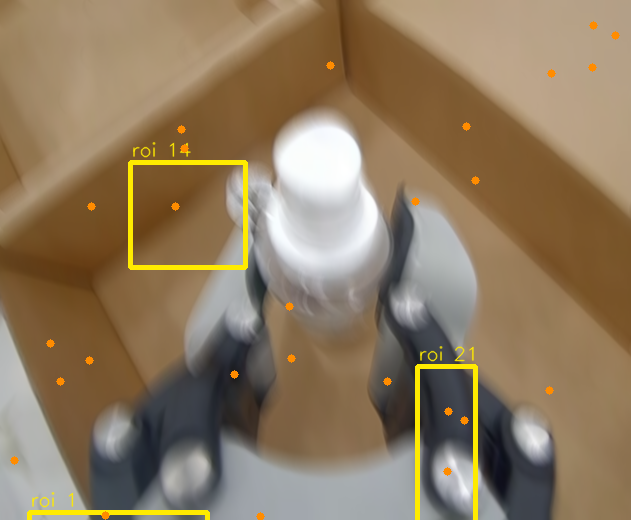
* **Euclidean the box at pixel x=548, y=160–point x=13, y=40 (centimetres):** 41.2
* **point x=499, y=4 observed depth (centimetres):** 16.1
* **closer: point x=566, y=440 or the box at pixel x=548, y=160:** box at pixel x=548, y=160
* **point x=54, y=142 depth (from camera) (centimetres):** 25.4
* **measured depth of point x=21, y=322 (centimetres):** 15.8
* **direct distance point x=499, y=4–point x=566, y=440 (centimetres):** 21.6
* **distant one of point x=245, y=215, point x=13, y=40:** point x=13, y=40
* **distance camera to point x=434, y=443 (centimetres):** 6.3
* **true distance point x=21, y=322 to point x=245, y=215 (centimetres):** 10.4
